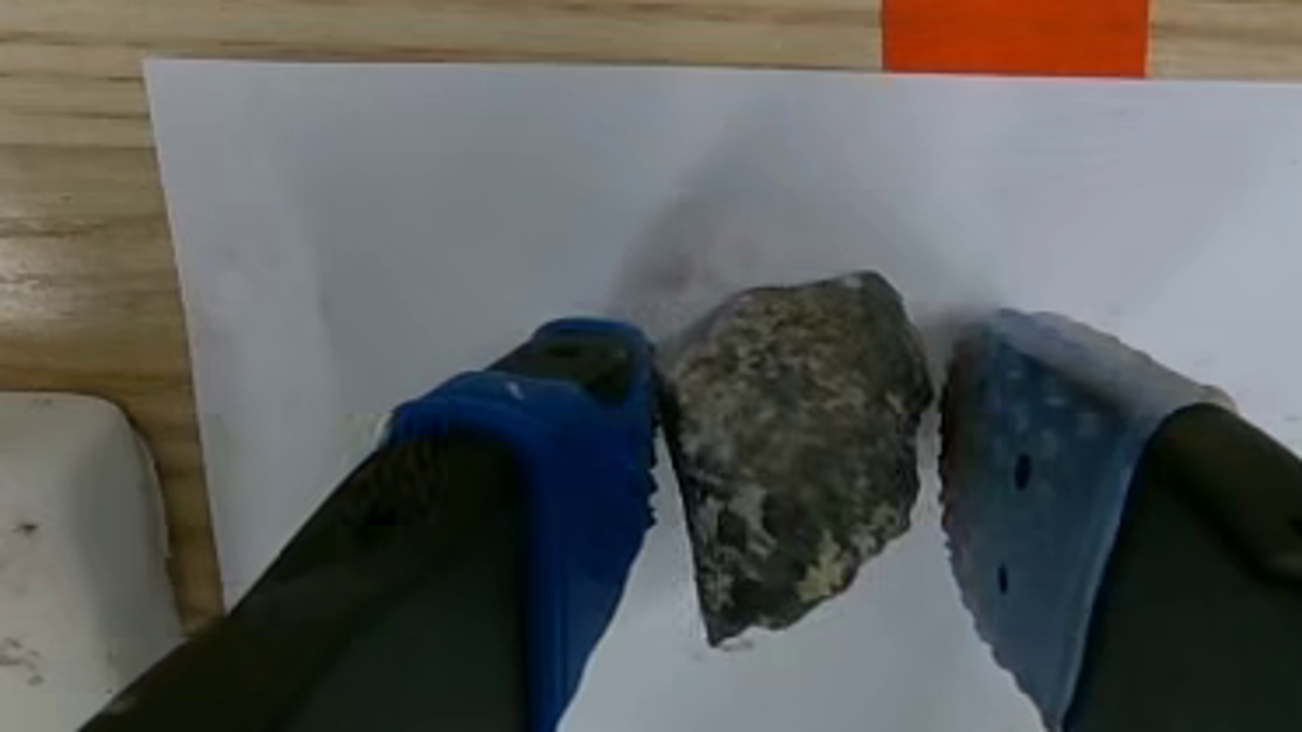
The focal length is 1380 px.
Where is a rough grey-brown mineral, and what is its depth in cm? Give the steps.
Position in the image: (792, 394)
Edge pixels: (773, 289), (836, 591)
Size in pixels = √((836 - 773)² + (591 - 289)²) = 309 px
Physical size ≈ 2.8 cm
Distance = focal length × physical size / size in pixels = 1380 × 2.8 / 309 = 12.5 cm
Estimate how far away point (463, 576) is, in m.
0.100
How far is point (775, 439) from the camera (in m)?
0.122
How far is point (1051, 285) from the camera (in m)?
0.116
